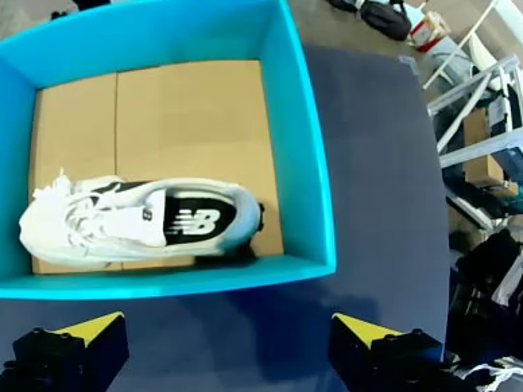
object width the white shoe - 76 mm
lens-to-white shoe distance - 252 mm
